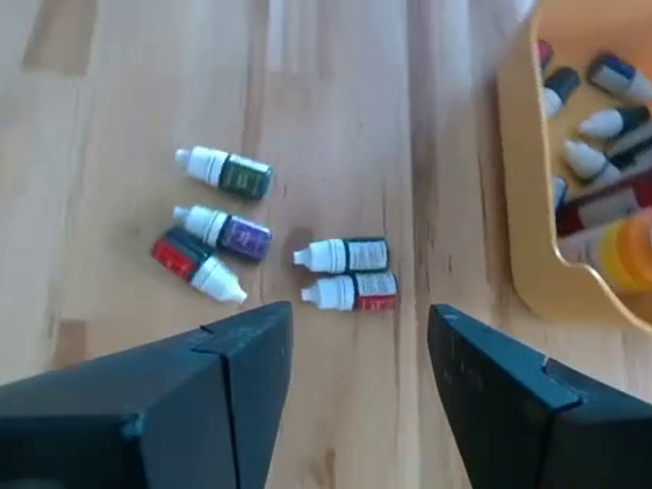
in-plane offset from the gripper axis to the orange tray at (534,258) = 9.4 centimetres to the right; 2.9 centimetres down
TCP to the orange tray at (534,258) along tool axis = 11.0 centimetres
